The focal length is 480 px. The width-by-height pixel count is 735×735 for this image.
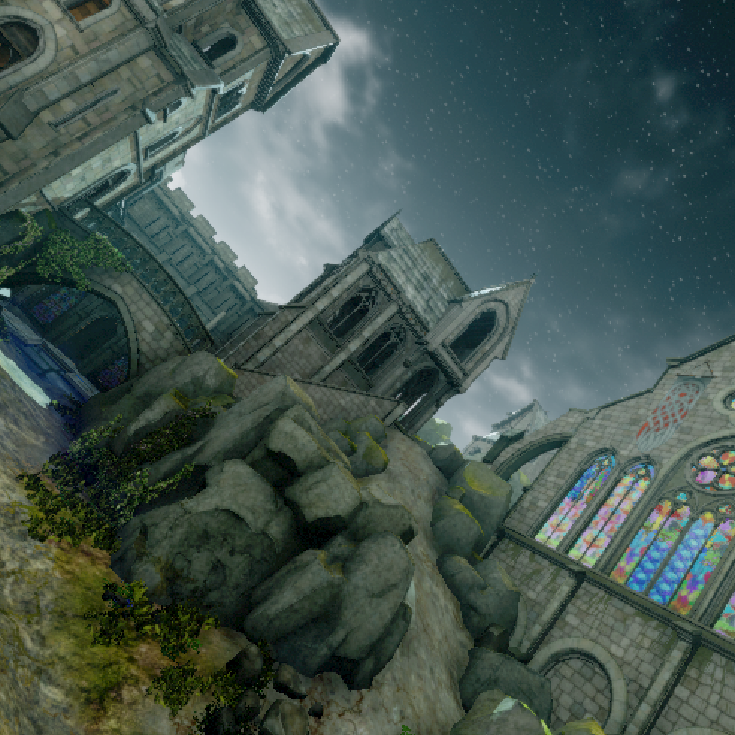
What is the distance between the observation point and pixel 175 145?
2537cm

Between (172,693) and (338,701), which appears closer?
(172,693)

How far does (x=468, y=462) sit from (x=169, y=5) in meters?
26.9

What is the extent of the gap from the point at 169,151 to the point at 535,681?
96.8 ft

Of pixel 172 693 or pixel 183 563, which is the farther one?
pixel 183 563

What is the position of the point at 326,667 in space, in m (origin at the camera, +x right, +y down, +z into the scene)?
(-1.13, 8.09, 13.51)

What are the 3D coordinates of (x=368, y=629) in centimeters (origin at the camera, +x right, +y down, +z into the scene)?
(0, 724, 1377)

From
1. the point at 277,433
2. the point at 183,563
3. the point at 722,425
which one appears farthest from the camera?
the point at 722,425

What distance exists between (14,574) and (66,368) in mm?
27162

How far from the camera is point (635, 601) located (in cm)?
1961

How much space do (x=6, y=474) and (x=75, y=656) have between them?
5957 mm

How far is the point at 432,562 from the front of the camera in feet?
70.0

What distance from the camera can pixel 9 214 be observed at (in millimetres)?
18225

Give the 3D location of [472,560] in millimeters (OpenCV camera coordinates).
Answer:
(5296, 9690, 24913)

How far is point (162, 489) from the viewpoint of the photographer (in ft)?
58.0

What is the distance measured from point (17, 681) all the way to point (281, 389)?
12374 mm

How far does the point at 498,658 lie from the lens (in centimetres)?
1783

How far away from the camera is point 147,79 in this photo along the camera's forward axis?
19451 mm

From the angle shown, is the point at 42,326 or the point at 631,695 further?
the point at 42,326

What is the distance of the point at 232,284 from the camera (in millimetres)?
45159

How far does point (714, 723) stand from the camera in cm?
1564

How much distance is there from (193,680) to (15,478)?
7.48 metres

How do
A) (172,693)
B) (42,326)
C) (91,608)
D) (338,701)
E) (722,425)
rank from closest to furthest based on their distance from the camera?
1. (172,693)
2. (91,608)
3. (338,701)
4. (722,425)
5. (42,326)
